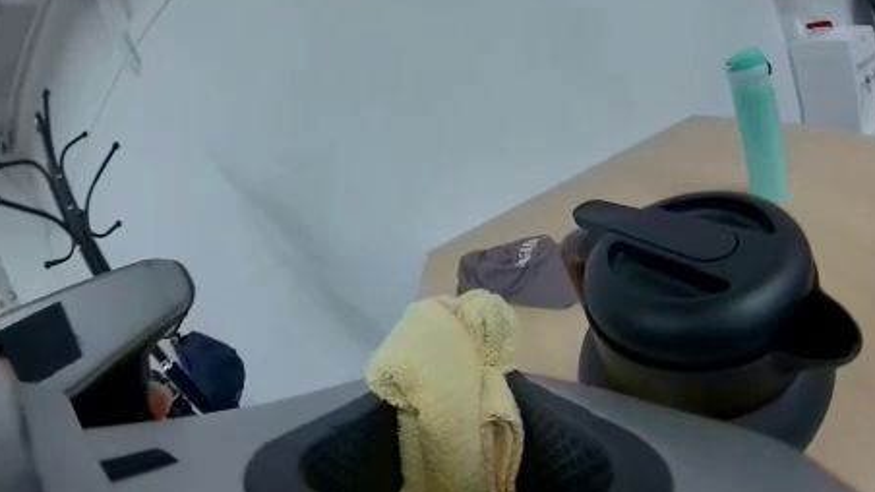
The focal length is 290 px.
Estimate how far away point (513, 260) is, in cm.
49.3
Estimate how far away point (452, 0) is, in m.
0.75
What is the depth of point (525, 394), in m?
0.09
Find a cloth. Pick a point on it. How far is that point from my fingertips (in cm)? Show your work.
Where the fingertips would meet: pixel (439, 365), depth ≈ 10.7 cm
Cloth: pixel (523, 272), depth ≈ 47.1 cm
Forward = object depth - fingertip depth = 47.1 - 10.7 = 36.4 cm
Right of the fingertips ≈ 11.4 cm
Down from the fingertips ≈ 2.1 cm
Straight-line distance = sqrt(forward^2 + right^2 + down^2) = sqrt(36.4^2 + 11.4^2 + 2.1^2) = 38.2 cm
